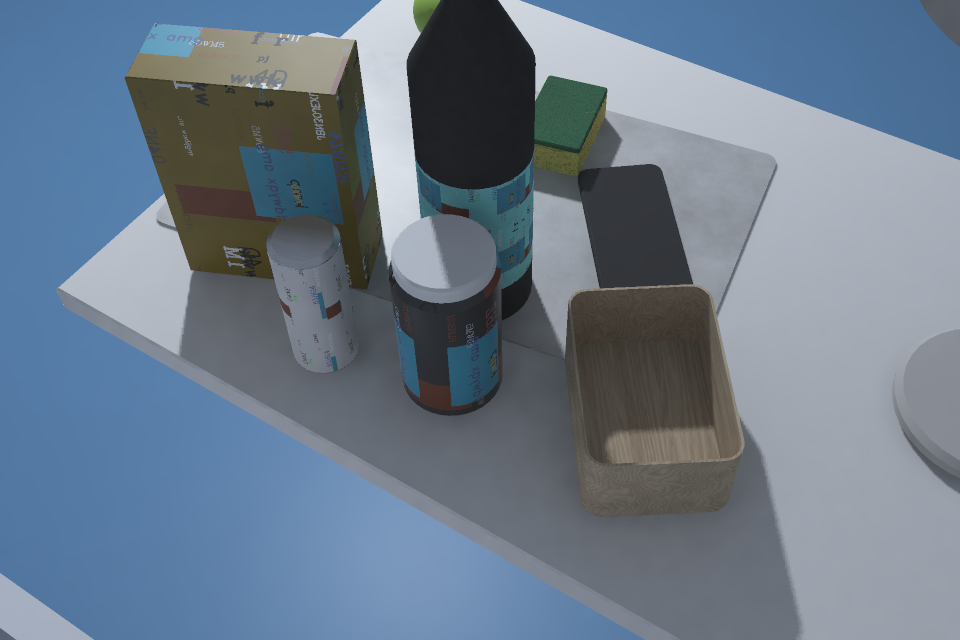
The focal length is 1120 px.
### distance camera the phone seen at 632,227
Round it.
Somewhere near 97 centimeters.

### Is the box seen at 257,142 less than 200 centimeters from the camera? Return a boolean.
true

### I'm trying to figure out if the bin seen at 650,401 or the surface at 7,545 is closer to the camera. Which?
Looks like the bin seen at 650,401.

